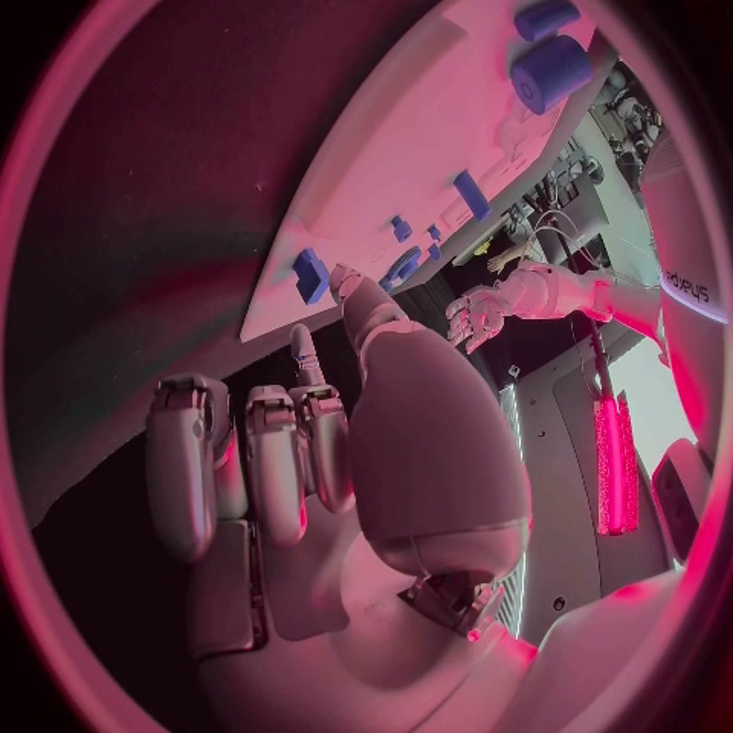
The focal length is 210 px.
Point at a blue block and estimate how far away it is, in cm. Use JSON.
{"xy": [313, 275], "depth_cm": 12.5}
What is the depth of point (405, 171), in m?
0.10
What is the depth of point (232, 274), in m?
0.11
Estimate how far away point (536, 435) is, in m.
1.71
